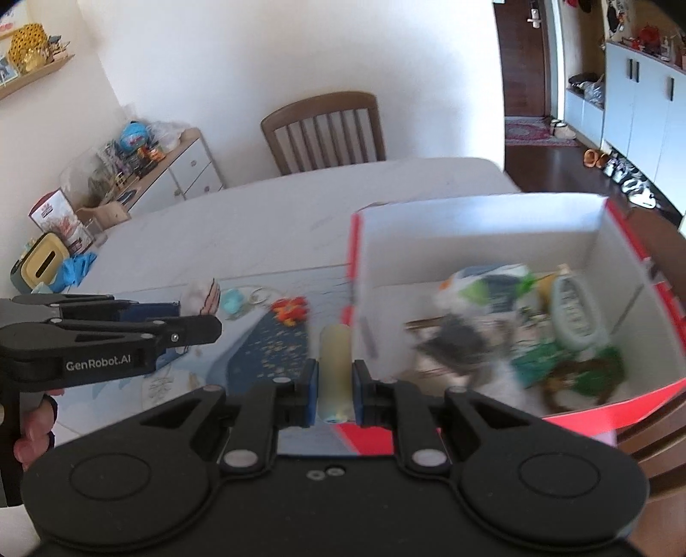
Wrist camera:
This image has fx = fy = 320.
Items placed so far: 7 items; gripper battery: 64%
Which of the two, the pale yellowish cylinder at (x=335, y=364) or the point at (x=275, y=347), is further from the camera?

The point at (x=275, y=347)

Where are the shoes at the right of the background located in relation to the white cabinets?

The shoes are on the floor next to the white cabinets.

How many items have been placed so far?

7 items

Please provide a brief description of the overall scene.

A black gripper holds a pale object above a light-coloured table in a domestic room. An open box containing assorted items stands on the right, and a wooden chair is positioned at the far side of the table. In the background, there are white cabinets, a dark door and several pairs of shoes on the floor.

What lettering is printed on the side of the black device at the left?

GenRobot.AI

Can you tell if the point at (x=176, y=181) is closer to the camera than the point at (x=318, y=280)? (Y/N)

N

